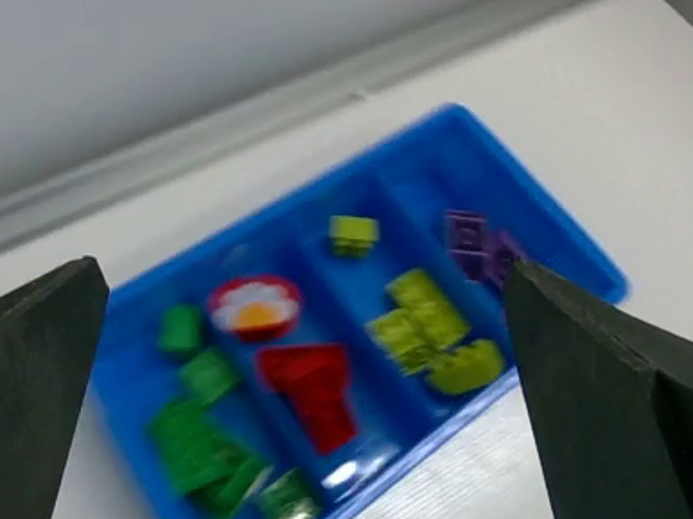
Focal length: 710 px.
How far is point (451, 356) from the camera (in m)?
0.510
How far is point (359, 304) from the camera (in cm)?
54.8
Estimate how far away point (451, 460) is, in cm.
50.2
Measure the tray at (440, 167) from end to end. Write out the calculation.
Real size ≈ 34.3 cm
Edge pixels: (136, 482), (522, 168)
Apparent size = √((522 - 136)² + (482 - 168)²) = 498 px
